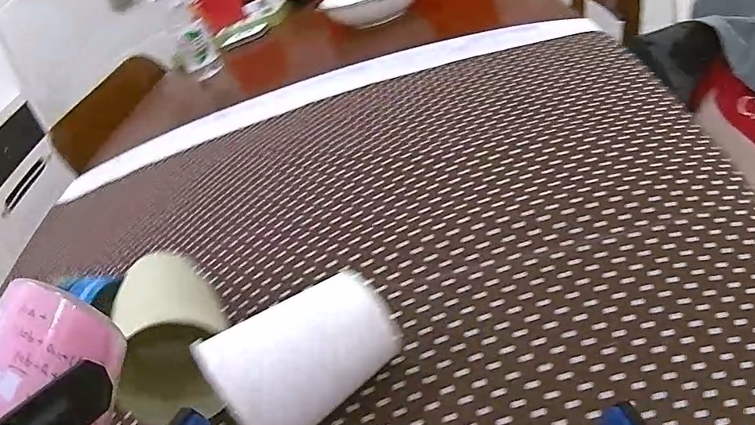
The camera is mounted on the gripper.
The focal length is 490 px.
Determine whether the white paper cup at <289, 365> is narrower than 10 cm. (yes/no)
yes

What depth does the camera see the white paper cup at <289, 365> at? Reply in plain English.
The white paper cup at <289, 365> lies at roughly 21.6 cm from the camera.

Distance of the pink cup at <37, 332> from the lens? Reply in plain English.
Relative to the camera, the pink cup at <37, 332> sits at a depth of 12.6 cm.

